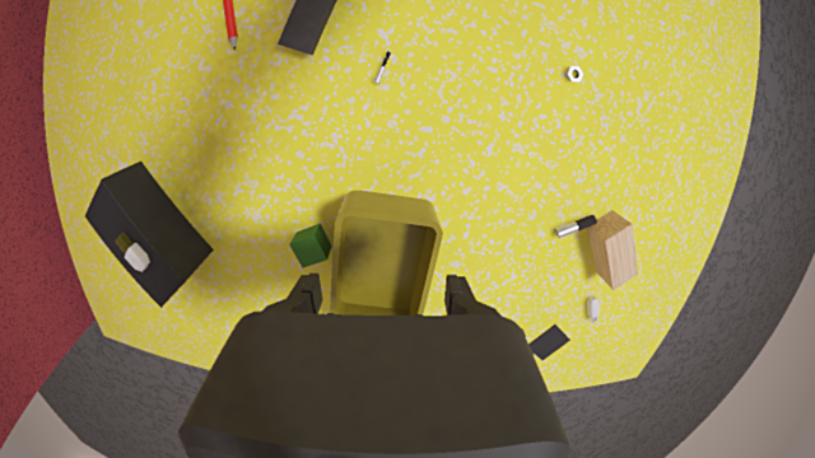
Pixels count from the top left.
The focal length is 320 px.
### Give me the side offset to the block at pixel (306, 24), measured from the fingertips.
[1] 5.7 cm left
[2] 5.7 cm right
1

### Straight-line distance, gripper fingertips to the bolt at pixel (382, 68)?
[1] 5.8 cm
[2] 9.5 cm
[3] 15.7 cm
3

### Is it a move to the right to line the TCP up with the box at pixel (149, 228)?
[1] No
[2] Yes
1

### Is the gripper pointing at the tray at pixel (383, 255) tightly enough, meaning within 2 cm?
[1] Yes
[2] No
2

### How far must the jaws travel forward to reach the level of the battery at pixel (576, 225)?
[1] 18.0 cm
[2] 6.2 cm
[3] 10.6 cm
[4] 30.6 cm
3

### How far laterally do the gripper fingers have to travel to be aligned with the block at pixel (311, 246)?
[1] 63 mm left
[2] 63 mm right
1

